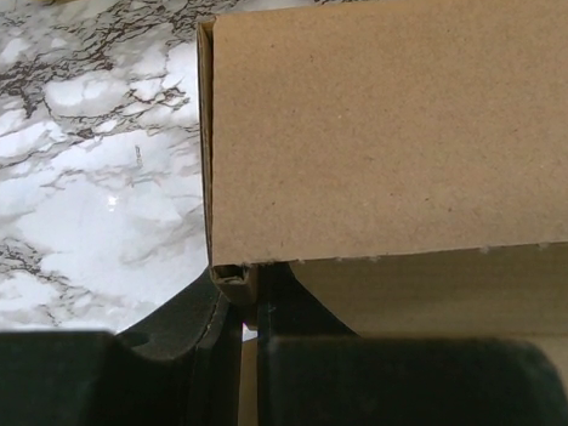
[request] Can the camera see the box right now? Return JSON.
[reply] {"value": true}
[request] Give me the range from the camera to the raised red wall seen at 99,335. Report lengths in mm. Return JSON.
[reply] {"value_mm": null}
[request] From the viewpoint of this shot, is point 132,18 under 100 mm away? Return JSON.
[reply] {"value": false}
